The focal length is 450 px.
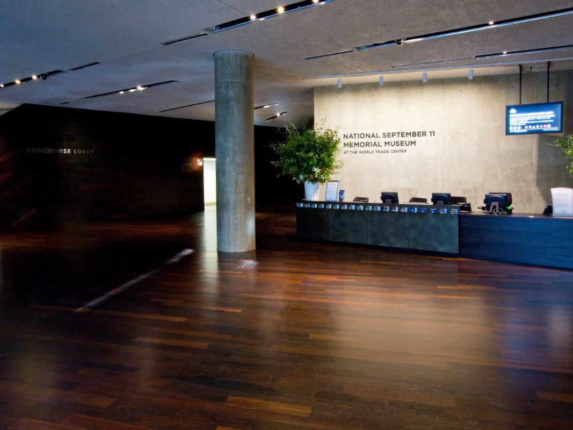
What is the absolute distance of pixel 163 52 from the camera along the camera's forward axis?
8.15 m

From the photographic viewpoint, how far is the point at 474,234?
736 cm

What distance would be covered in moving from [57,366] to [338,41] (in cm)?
632

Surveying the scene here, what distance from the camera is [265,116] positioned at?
1736 centimetres

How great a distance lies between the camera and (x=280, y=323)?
4.25m

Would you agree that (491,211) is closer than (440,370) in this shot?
No

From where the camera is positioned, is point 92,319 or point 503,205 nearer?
point 92,319

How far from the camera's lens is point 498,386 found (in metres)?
2.90

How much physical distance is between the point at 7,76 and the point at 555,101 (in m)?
11.6

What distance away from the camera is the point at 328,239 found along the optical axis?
9.22 metres

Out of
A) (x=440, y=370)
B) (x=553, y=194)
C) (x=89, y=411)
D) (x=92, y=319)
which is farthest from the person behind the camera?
(x=553, y=194)

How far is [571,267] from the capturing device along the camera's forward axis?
636 centimetres

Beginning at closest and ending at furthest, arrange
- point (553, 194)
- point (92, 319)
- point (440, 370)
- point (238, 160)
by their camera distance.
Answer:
point (440, 370)
point (92, 319)
point (553, 194)
point (238, 160)

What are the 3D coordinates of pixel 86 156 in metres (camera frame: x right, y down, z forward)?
(-6.61, -1.92, 15.12)

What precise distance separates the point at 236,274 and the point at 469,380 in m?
3.96

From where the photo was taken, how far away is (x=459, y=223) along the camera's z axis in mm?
7527

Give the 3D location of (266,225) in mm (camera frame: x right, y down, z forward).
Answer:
(-574, 296, 12826)

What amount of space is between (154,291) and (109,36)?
167 inches

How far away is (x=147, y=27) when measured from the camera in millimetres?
6756

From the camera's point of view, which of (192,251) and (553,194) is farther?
(192,251)

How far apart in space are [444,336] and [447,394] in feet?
3.52

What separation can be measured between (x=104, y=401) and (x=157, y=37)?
6.04m

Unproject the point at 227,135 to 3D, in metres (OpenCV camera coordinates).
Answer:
(-1.07, -1.43, 8.23)
